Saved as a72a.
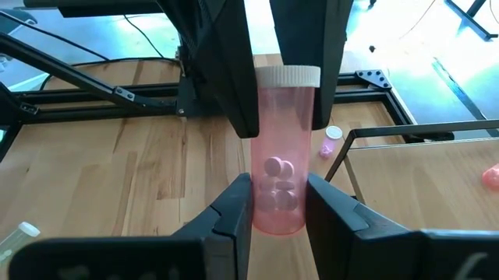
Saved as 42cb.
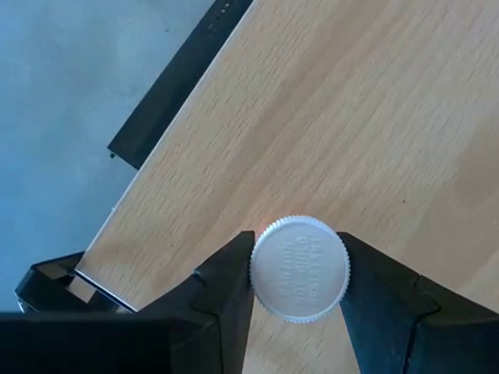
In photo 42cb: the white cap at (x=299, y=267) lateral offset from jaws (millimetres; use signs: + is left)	+3
